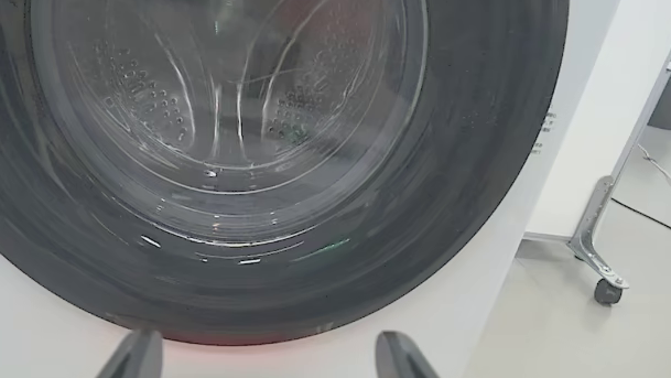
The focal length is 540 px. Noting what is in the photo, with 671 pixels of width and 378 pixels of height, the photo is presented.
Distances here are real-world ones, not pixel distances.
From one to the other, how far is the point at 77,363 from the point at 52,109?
24.5 centimetres

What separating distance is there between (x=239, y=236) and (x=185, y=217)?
0.050m

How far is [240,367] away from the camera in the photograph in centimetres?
51.7

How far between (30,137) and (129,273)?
130 millimetres

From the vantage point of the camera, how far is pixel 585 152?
1.149 metres

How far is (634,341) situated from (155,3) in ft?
3.282

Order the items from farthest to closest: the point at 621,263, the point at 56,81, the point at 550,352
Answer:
the point at 621,263 > the point at 550,352 > the point at 56,81

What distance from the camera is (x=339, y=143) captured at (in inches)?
18.28

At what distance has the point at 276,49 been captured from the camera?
0.436 m

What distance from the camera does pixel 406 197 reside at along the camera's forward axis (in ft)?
1.486

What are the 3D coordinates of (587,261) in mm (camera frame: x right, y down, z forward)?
(530, 159, 1189)

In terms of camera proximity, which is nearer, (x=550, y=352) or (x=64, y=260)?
(x=64, y=260)

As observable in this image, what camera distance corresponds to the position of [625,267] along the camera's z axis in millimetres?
1295

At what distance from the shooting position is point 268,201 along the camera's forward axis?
476 millimetres

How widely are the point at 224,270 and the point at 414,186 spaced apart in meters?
0.172

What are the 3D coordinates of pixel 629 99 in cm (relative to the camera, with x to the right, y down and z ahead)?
(55.5, -16.4, 111.0)

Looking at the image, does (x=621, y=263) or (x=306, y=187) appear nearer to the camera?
(x=306, y=187)

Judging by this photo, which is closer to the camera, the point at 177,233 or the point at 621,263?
the point at 177,233

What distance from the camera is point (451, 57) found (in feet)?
1.367

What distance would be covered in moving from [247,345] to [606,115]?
0.919 metres

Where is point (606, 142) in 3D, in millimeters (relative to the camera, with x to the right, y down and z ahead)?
(532, -86, 1144)

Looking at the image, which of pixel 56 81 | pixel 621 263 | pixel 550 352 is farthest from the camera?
pixel 621 263

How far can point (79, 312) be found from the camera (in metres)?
0.459
